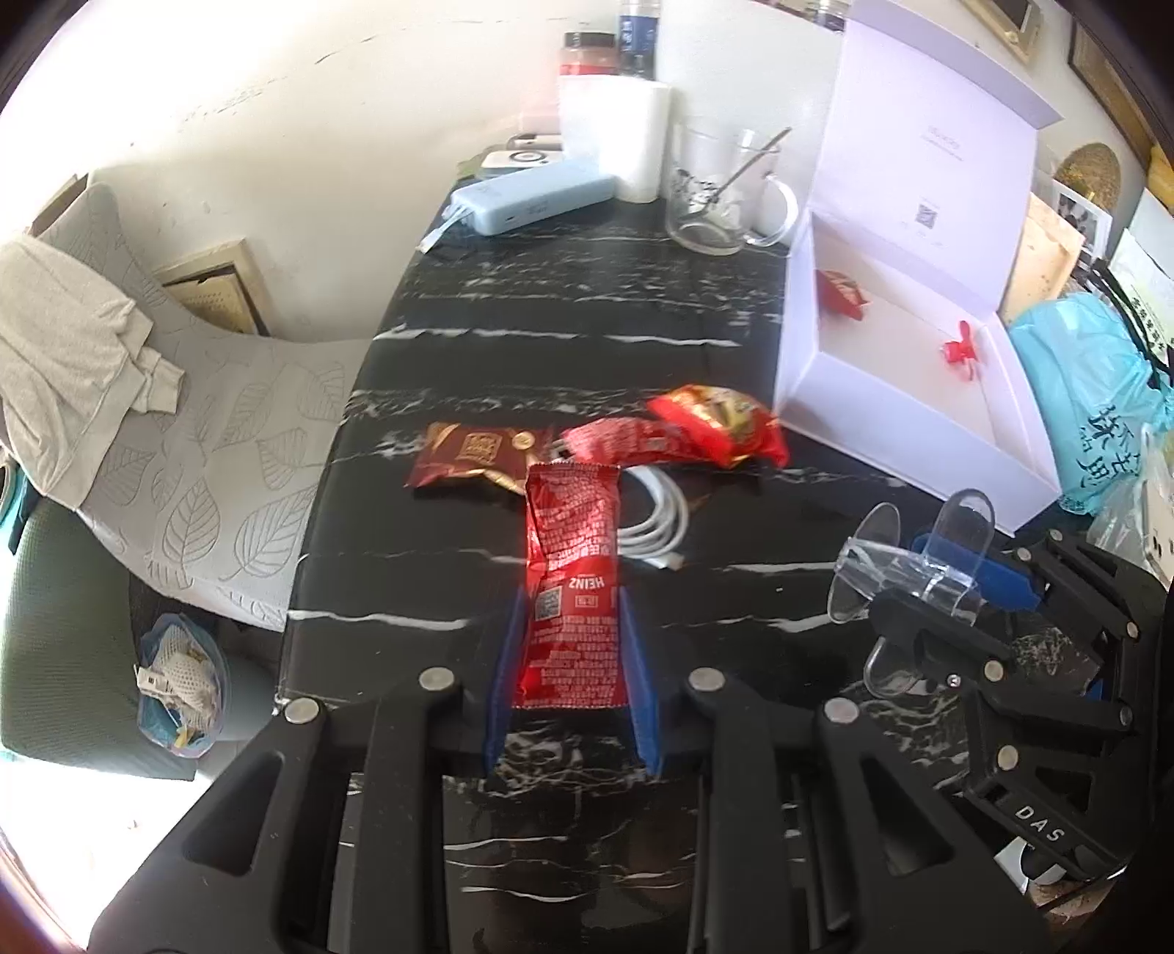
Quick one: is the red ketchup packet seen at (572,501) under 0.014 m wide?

no

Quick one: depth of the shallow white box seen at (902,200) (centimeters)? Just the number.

27

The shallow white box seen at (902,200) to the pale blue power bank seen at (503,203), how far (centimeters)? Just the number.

36

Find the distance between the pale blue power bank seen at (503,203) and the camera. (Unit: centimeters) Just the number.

33

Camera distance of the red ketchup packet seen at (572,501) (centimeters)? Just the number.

13

